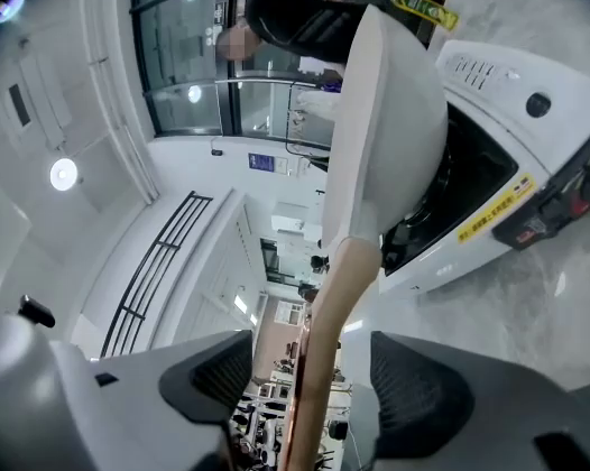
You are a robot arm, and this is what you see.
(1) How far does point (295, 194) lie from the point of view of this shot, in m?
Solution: 3.120 meters.
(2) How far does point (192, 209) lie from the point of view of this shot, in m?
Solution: 3.272 meters.
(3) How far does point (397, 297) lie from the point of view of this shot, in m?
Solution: 0.224 meters.
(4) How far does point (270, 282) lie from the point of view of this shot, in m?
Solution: 5.076 meters.
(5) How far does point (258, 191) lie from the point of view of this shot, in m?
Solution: 3.248 meters.
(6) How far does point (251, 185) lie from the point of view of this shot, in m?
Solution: 3.166 meters.
